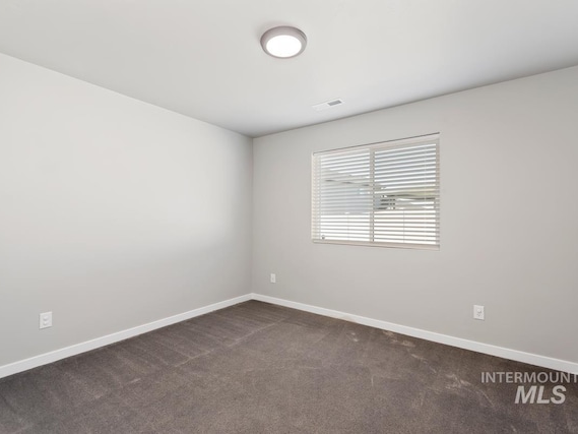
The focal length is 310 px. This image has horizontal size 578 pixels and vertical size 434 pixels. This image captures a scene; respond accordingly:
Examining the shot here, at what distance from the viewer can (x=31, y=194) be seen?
240 centimetres

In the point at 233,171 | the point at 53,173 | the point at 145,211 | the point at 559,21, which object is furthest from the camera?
the point at 233,171

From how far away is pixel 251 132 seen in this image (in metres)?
4.30

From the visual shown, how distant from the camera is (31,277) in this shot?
2404 mm

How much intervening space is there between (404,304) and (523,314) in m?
0.99

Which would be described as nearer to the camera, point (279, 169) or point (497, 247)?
point (497, 247)

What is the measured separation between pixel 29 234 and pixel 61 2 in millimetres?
1709

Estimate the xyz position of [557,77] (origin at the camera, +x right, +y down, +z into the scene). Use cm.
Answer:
(216, -112, 251)

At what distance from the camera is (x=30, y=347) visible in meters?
2.40

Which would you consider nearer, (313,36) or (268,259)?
(313,36)

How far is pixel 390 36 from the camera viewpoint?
2061mm

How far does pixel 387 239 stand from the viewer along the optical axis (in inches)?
134

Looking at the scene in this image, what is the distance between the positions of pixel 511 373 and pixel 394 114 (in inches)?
101

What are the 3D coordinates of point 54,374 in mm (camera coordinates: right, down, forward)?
(-1807, 1212, 2304)

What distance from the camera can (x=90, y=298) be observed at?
277cm

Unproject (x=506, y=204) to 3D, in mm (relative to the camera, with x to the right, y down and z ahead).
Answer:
(1890, -106, 2708)

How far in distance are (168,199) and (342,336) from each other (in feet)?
7.93

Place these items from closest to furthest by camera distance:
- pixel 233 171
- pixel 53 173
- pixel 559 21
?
pixel 559 21
pixel 53 173
pixel 233 171

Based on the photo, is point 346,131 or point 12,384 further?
point 346,131

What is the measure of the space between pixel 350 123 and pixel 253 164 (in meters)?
1.60

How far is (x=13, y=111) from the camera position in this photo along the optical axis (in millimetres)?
2307

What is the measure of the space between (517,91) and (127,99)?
11.8 feet

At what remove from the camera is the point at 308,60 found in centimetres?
236
